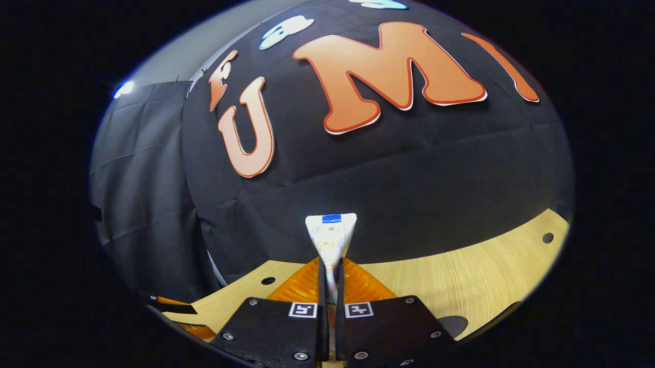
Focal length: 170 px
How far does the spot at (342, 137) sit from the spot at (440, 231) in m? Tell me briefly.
roughly 0.344 metres
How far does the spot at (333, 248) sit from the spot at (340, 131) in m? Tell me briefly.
roughly 0.285 metres
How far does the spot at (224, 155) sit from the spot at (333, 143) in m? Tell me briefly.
roughly 0.493 metres
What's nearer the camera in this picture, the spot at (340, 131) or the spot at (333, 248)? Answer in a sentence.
The spot at (333, 248) is in front.
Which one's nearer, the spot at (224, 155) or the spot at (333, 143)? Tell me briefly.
the spot at (333, 143)
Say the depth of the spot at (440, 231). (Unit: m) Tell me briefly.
Roughly 0.320 metres from the viewpoint.
